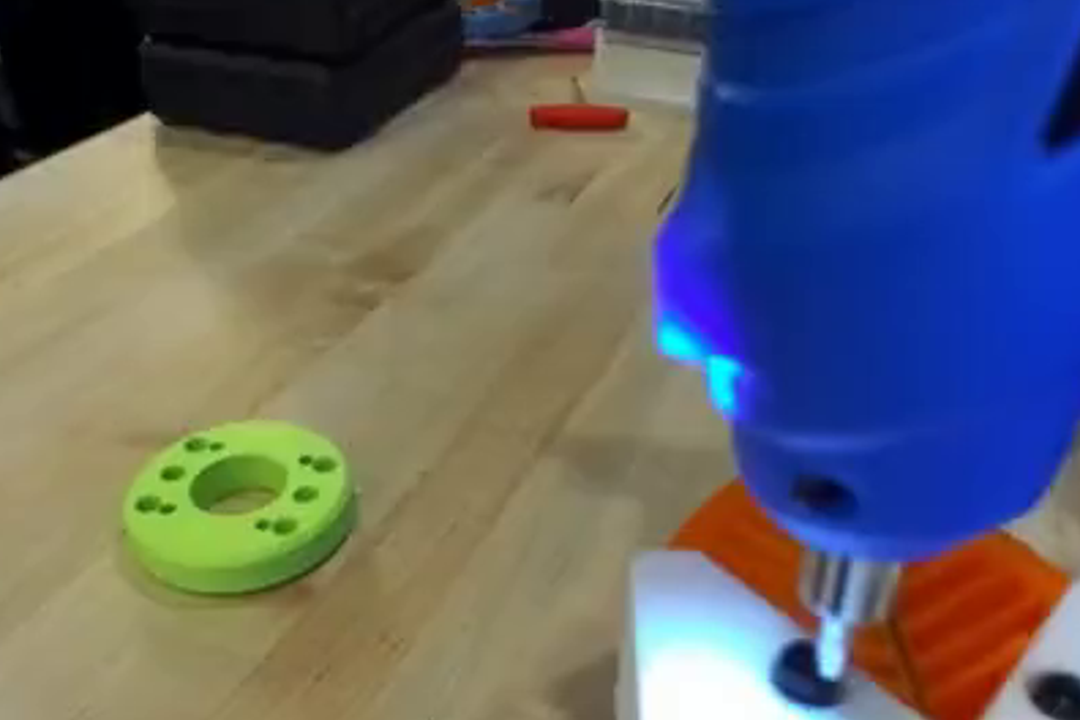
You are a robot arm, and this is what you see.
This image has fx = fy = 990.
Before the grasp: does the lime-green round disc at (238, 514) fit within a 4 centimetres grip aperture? no
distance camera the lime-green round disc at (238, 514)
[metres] The lime-green round disc at (238, 514) appears at a camera distance of 0.412 metres.
